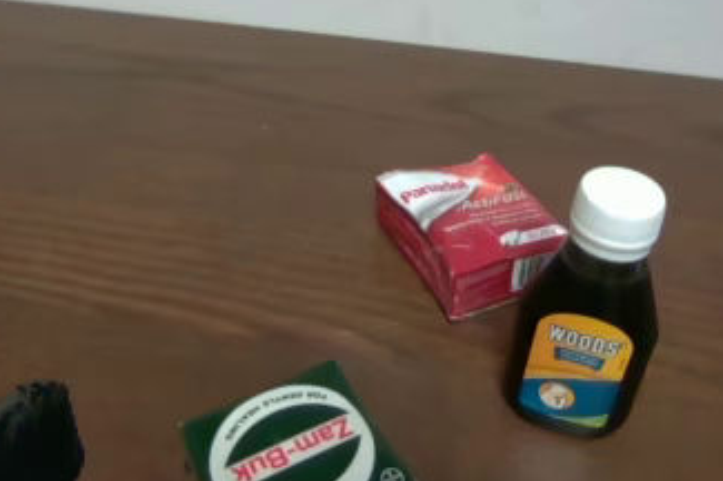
<question>In which direction, right or left, would the red-and-white packet at (474, 232) travel across the frame if it were taken away from the middle?</question>
<answer>Right</answer>
<question>Suppose the photo fades out column by column, beginning on the right. Is the red-and-white packet at (474, 232) gone before the middle of the picture?</question>
<answer>Yes</answer>
